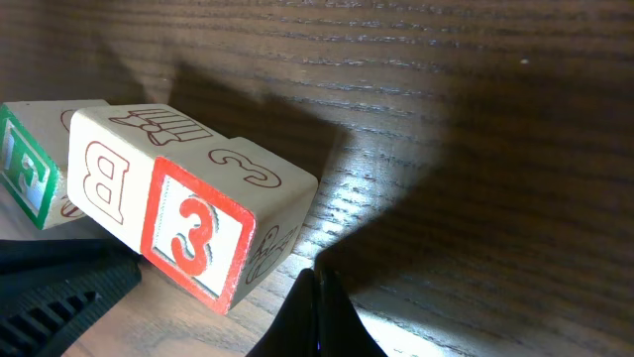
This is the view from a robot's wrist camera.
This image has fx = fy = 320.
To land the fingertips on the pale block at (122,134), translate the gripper 0.046 m to the left, 0.048 m up and 0.002 m forward.
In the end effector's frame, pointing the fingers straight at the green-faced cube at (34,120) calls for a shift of 0.087 m to the left and 0.046 m up.
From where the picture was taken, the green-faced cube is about 0.098 m away.
